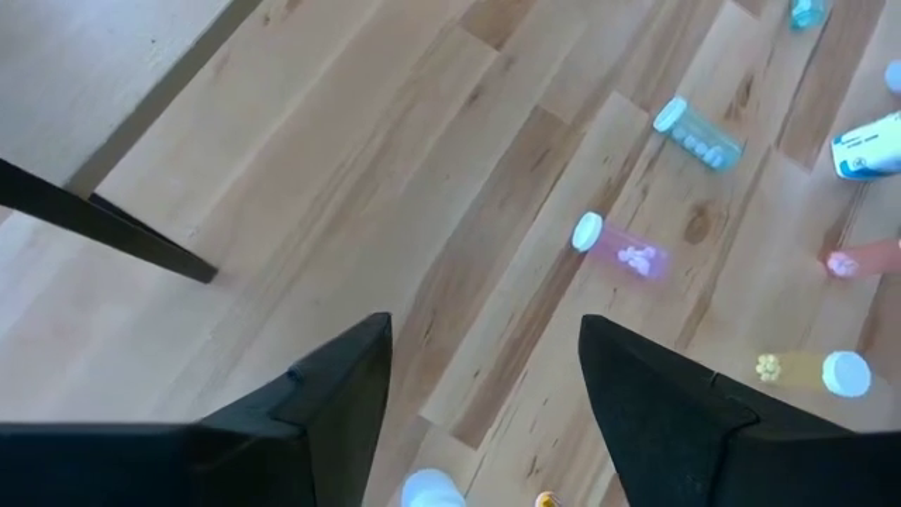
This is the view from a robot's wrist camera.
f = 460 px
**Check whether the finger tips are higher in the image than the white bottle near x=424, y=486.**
Yes.

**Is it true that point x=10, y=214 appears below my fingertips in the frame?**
No.

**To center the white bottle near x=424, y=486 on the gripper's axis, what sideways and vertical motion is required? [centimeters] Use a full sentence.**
The alignment correction needed for the white bottle near x=424, y=486 in the gripper's own frame is 3 centimeters left and 17 centimeters down.

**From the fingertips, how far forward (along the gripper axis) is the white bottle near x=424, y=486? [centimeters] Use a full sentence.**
Moving straight along its axis, the tool tip reaches the level of the white bottle near x=424, y=486 after 11 centimeters.

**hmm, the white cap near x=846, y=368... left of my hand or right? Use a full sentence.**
From the hand's current position, the white cap near x=846, y=368 is to the right.

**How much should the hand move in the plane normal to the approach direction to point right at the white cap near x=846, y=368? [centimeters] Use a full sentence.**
To line the gripper up with the white cap near x=846, y=368 in its own frame, it should move 23 centimeters right and 10 centimeters down.

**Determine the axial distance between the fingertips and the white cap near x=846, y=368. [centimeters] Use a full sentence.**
The forward offset of the white cap near x=846, y=368 from the gripper's fingertips along the gripper's axis is 14 centimeters.

